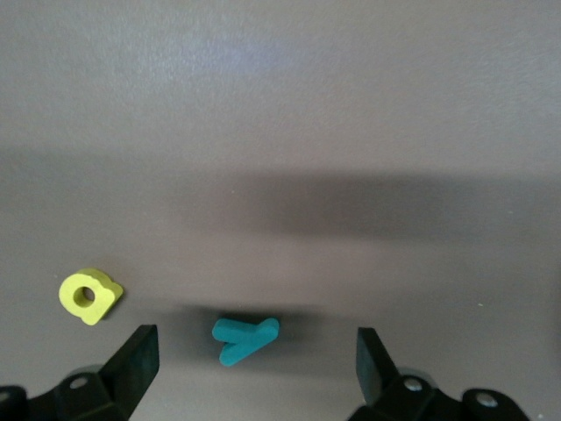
[INFO] front-most of the spot at pixel x=523, y=57, the spot at pixel x=94, y=296: spot at pixel x=523, y=57
[INFO] the spot at pixel x=486, y=266 distance from lens (millimeters): 165
[INFO] range to the spot at pixel x=512, y=94 (millimeters): 147
[INFO] distance between the spot at pixel x=512, y=94 and the spot at pixel x=94, y=296 (millimeters): 221
[INFO] sensor-to-spot at pixel x=357, y=158 distance (millimeters): 155
[INFO] the spot at pixel x=529, y=178 depth value (millimeters): 154
[INFO] depth of the spot at pixel x=19, y=189 (millimeters): 163
